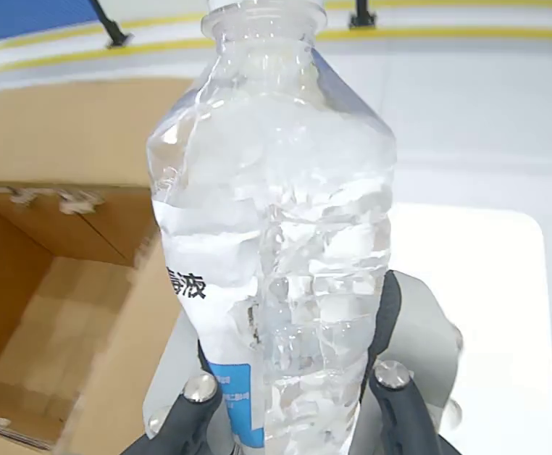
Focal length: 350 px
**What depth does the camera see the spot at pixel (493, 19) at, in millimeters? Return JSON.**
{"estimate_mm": 1700}

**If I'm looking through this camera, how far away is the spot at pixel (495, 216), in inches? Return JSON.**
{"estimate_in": 17.0}

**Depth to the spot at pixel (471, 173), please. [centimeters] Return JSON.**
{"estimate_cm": 121.0}

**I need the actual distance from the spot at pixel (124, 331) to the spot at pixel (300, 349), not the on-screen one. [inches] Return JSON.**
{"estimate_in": 8.9}

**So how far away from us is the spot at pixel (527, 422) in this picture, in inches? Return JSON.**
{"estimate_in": 11.5}

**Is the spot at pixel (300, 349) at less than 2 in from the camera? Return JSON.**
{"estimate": false}

